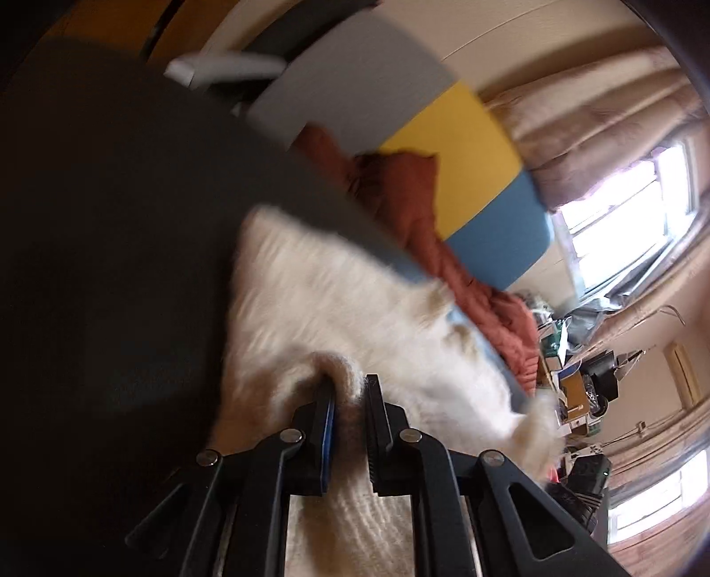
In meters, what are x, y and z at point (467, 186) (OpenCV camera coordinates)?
(0.381, -0.392, 0.769)

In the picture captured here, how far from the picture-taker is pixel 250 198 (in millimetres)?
194

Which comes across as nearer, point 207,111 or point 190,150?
point 190,150

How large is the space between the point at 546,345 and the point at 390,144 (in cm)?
129.5

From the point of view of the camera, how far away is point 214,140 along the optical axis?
19.2 cm

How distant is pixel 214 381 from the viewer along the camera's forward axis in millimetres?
117

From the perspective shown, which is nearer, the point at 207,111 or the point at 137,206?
the point at 137,206

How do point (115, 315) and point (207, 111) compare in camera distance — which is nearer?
point (115, 315)

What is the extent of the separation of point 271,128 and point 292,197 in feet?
2.157

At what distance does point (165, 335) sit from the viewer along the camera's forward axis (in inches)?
4.27

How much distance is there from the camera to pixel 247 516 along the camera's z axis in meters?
0.044

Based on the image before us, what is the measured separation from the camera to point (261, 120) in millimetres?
664

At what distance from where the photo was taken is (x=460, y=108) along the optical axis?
63.3 centimetres

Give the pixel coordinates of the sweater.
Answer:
(337, 311)

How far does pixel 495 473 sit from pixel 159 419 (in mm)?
126

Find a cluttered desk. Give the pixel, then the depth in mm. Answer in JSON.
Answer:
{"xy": [572, 377], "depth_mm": 1705}

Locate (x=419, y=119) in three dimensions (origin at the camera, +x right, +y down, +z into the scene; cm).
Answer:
(21.0, -56.5, 66.2)

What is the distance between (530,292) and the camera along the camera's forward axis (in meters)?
1.361

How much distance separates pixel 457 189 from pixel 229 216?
80.9 cm
